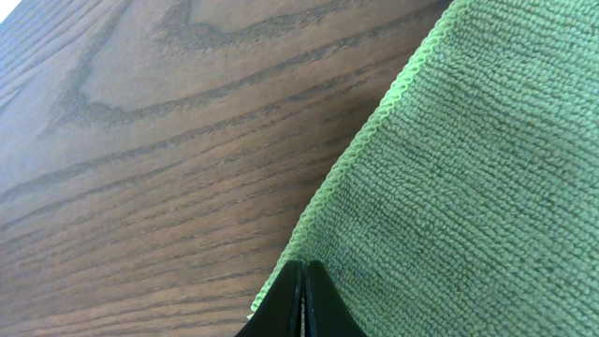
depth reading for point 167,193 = 13.1 cm.
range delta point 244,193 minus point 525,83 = 4.2 cm.
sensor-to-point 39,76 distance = 18.9 cm.
